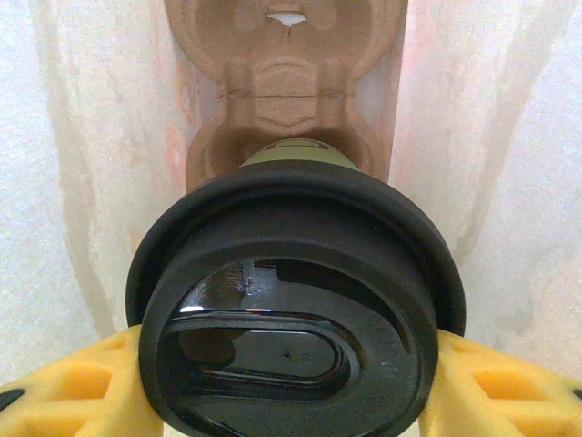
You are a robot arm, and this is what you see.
the spot at pixel (x=354, y=406) observed depth (cm): 7.8
range to the spot at pixel (x=263, y=295) (cm): 7.1
the spot at pixel (x=367, y=299) z-depth (cm): 7.0
the spot at pixel (x=318, y=215) observed depth (cm): 7.4
the spot at pixel (x=229, y=177) camera depth (cm): 7.9
sensor-to-spot at pixel (x=234, y=344) distance (cm): 7.6
